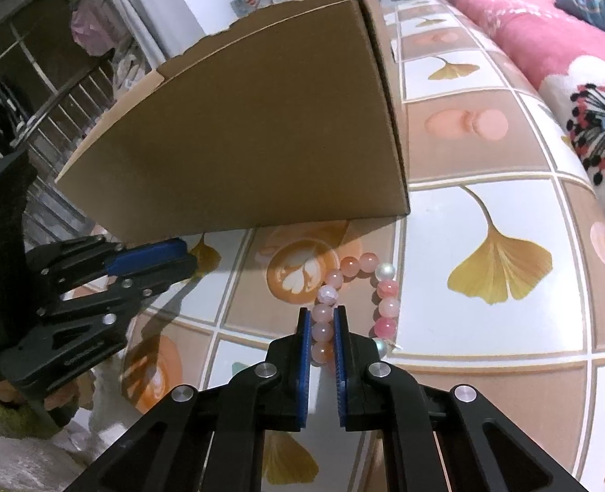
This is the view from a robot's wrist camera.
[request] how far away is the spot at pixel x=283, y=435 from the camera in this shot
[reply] Approximately 10.7 cm
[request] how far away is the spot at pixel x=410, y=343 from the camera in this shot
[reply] Approximately 10.7 cm
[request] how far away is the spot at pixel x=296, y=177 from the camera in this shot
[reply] Approximately 13.1 cm
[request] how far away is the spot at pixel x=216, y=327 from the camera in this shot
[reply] Approximately 15.6 cm
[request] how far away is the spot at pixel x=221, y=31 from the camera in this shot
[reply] Approximately 23.6 cm
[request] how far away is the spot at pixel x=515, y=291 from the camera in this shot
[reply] Approximately 9.1 cm
